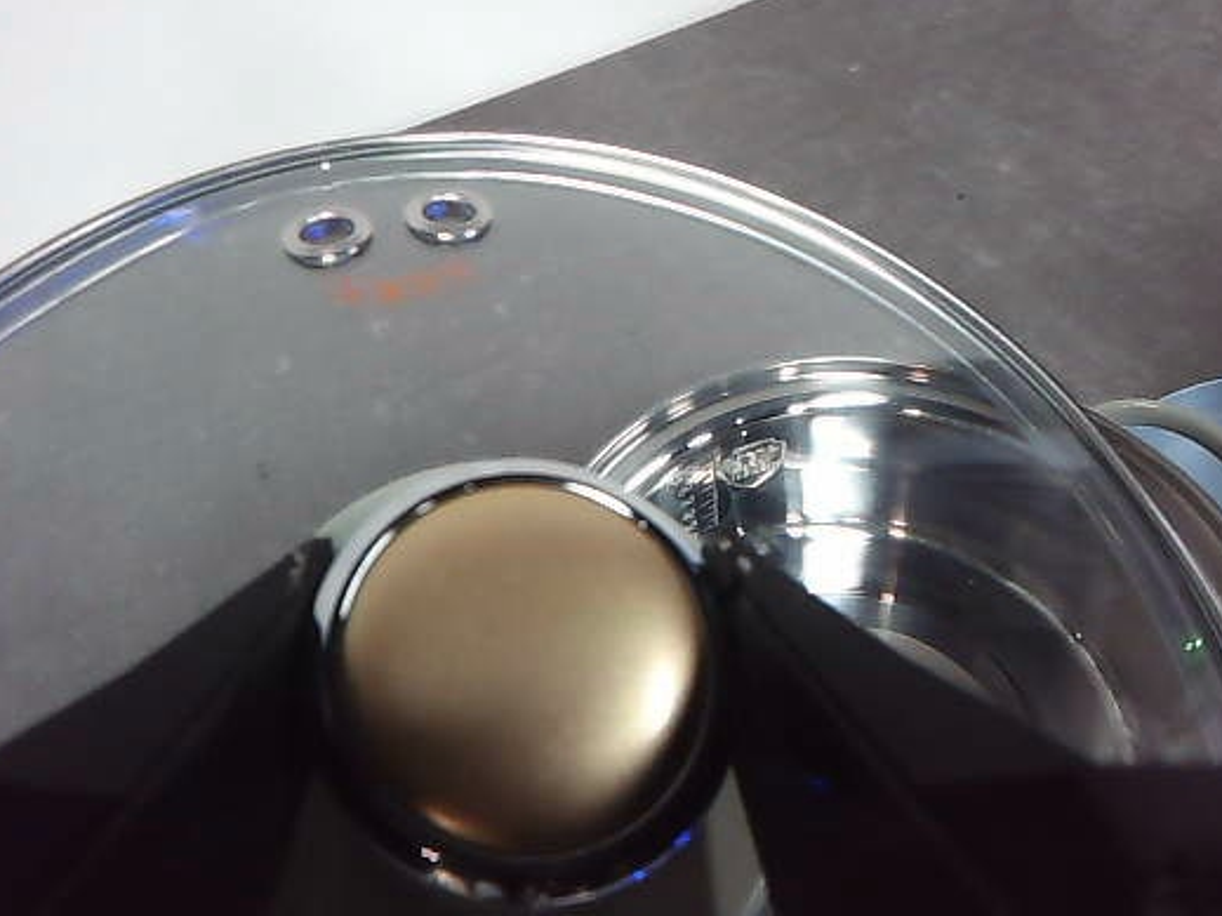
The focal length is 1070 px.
[request] Between the lid at pixel [300, 328] and the round knob at pixel [519, 667], what's the distance, in centimeters? Leave out the unit.
[reply] 11.0
[request] Of the two, the lid at pixel [300, 328] and the round knob, which is closest to the camera?
[reply] round knob
[request] Would the round knob make it through a 6.5 centimetres-wide passage? (yes/no)
[reply] Yes
